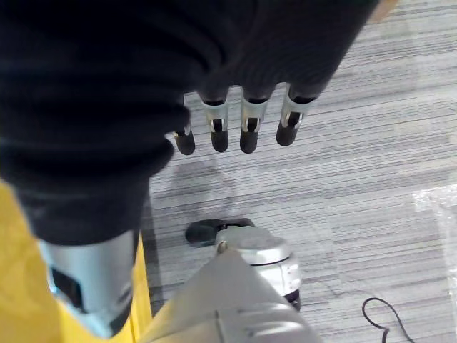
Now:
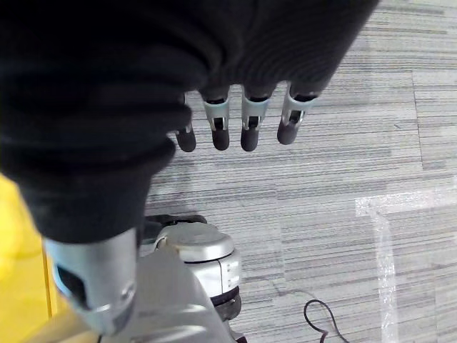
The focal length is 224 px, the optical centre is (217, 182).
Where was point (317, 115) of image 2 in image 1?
[359, 108]
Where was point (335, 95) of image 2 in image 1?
[377, 85]
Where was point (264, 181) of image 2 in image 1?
[308, 181]
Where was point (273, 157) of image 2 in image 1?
[316, 156]
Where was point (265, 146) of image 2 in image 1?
[306, 145]
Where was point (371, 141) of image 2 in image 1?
[425, 129]
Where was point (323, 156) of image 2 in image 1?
[370, 149]
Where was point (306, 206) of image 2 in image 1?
[357, 204]
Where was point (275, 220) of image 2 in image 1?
[324, 220]
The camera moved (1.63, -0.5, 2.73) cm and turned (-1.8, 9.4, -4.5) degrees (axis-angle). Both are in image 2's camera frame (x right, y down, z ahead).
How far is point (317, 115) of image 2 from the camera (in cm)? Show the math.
Match in image 1: (359, 108)
Lens distortion: small
Without the rotation = (359, 108) rotated by (1.8, -9.4, 4.5) degrees = (318, 116)
Shift in x = 318 − 317 = 1 px, too small to triangulate
Depth ≈ 65.8 cm
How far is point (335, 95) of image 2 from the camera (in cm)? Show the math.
Match in image 1: (377, 85)
Lens distortion: small
Without the rotation = (377, 85) rotated by (1.8, -9.4, 4.5) degrees = (335, 97)
Shift in y = 97 − 95 = 2 px, too small to triangulate
Depth ≈ 66.6 cm
